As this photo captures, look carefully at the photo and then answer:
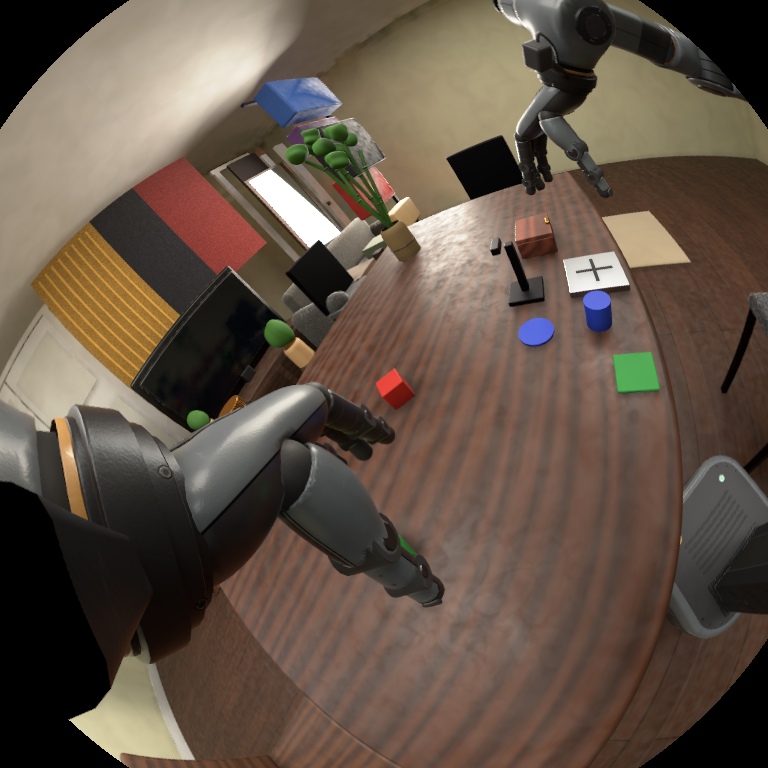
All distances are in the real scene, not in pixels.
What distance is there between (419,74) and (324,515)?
4.497 meters

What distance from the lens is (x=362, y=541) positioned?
0.284 ft

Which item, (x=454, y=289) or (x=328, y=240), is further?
(x=328, y=240)

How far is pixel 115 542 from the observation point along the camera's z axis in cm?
1.7

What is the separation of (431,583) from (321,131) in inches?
107.44

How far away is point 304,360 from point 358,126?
2446mm

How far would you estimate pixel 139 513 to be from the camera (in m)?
0.031

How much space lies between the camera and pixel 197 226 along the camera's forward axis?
81.19 inches

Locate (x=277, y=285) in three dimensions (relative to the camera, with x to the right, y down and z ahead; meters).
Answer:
(-1.654, -1.530, 3.915)

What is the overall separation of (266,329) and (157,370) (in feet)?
3.204

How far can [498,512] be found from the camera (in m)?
0.317

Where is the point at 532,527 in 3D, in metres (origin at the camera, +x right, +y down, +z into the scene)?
(0.183, 0.177, 0.277)

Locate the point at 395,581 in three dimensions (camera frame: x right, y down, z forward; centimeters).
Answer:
(0.5, 8.4, 9.8)

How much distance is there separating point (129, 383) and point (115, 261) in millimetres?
1132

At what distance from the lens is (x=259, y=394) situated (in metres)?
2.011

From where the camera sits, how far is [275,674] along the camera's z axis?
866 mm

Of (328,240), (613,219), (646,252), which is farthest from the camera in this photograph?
(328,240)

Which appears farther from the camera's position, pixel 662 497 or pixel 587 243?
pixel 587 243

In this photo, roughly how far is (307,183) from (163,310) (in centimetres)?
260.4

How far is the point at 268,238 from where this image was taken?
3.766 metres

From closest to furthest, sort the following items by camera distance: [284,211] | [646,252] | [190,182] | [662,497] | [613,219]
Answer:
[662,497] → [646,252] → [613,219] → [190,182] → [284,211]

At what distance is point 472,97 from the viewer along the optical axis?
6.737 ft

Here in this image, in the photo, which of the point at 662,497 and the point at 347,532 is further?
the point at 662,497
